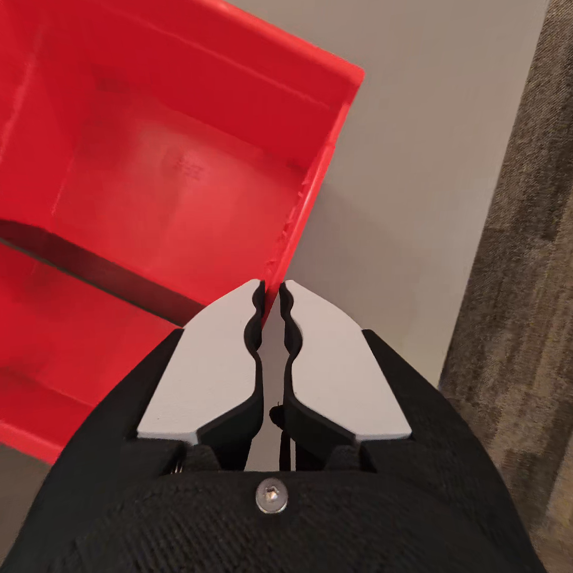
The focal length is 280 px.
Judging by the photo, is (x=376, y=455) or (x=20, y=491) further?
(x=20, y=491)

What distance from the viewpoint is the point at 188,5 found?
0.436 ft

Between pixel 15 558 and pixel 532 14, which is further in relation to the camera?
pixel 532 14

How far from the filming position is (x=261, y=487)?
0.161 ft

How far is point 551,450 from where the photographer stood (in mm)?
1040

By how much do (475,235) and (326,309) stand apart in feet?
0.662

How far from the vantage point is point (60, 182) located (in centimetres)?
22.4

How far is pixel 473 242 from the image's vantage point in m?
0.241

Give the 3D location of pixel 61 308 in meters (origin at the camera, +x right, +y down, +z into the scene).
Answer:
(-0.193, 0.019, 0.230)

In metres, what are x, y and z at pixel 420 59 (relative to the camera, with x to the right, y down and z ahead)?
(0.105, -0.178, 0.236)

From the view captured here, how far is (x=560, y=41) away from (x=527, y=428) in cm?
127.8

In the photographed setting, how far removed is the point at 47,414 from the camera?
0.211m

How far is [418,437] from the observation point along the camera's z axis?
0.063 metres

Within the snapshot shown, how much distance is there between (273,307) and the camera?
238mm

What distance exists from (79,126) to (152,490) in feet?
0.910

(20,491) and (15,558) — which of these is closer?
(15,558)

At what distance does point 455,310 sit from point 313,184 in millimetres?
184
